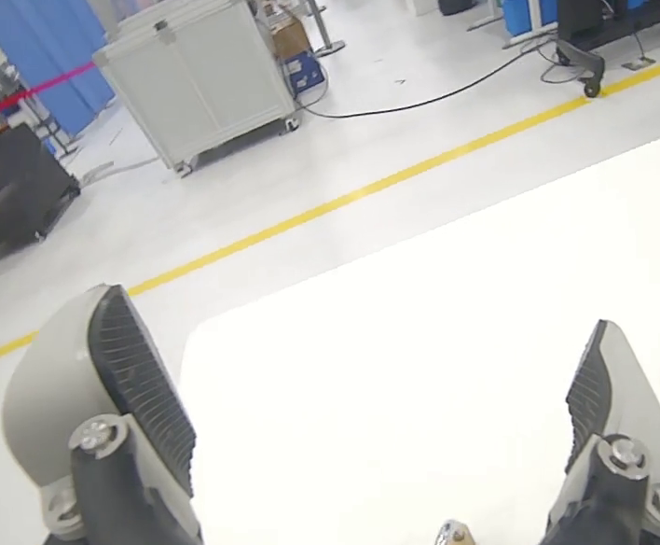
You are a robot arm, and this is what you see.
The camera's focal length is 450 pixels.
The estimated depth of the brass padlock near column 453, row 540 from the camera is 0.24 metres.
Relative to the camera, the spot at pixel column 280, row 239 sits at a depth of 2.07 metres.
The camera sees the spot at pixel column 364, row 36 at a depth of 4.53 metres.
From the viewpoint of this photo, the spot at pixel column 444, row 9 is 4.05 metres away.
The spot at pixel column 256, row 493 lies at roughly 0.35 metres from the camera.
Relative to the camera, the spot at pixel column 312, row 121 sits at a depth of 3.12 metres.
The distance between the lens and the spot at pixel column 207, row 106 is 3.03 metres.
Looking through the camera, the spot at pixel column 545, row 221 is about 0.45 metres away.
